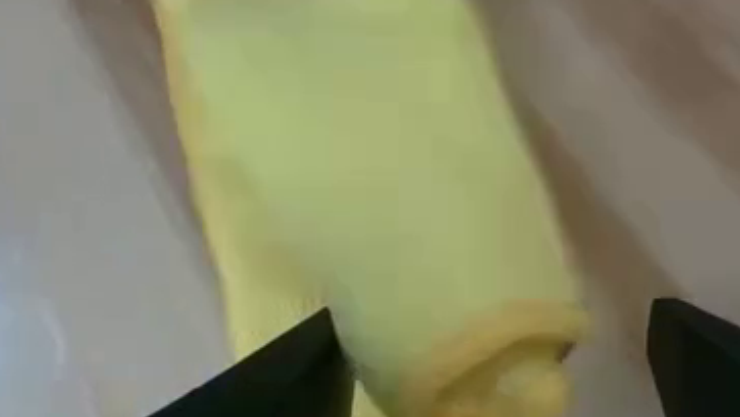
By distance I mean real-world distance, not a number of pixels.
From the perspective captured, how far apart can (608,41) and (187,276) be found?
0.111m

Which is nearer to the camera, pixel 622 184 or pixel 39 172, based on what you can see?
pixel 622 184

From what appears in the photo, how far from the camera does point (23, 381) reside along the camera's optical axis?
19.4 cm

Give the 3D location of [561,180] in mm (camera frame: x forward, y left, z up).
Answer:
(122, -36, 5)

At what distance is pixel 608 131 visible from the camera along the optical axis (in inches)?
4.66

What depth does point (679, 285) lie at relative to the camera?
110mm

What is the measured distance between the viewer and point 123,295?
0.178 m

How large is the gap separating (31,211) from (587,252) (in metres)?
0.158

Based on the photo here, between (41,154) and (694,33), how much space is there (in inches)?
6.86

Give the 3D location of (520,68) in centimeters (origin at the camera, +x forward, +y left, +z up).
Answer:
(12.8, -3.0, 2.8)

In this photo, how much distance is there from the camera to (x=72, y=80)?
0.640ft

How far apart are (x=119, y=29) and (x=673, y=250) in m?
0.153

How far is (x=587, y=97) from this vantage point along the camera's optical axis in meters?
0.121

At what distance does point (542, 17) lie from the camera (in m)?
0.127

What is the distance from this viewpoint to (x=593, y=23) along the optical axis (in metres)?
0.122

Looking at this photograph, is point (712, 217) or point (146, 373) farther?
point (146, 373)

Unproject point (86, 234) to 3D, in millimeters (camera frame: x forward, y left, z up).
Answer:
(187, 76, -7)

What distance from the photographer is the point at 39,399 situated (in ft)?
0.623

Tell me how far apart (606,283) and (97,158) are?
0.139 metres

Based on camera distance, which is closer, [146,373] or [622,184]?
[622,184]

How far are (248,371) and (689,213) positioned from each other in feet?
0.257
